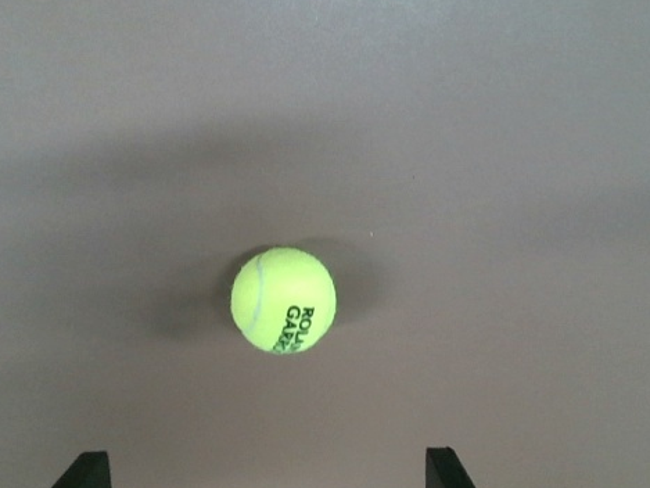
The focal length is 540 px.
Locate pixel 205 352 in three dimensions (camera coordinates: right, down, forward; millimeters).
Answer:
(-89, 81, 392)

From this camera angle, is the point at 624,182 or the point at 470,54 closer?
the point at 470,54

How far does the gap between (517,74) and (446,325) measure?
0.578 ft

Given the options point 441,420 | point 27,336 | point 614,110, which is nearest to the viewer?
point 614,110

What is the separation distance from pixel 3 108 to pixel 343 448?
34.4cm

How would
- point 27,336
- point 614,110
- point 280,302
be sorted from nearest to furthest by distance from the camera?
point 280,302 → point 614,110 → point 27,336

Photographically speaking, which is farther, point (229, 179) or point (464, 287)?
point (464, 287)

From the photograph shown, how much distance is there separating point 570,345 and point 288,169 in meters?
0.249

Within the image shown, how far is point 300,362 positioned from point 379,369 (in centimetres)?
6.0

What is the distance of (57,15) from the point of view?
315 mm

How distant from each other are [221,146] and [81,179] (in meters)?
0.096

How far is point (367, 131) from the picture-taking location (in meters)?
0.347

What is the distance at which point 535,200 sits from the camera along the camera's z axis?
1.207 feet

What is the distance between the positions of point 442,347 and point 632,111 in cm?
20.1

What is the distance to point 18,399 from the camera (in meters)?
0.397

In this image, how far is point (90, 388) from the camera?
1.303ft

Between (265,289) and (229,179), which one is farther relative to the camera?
(229,179)

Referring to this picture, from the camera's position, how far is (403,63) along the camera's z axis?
1.099 ft

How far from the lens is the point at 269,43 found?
0.327 meters

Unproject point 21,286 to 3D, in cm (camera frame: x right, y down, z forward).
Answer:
(-21.5, 3.0, 36.8)

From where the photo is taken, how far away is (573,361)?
41.1cm

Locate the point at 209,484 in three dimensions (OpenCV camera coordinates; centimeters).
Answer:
(-9.5, 19.9, 43.2)

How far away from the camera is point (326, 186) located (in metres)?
0.357
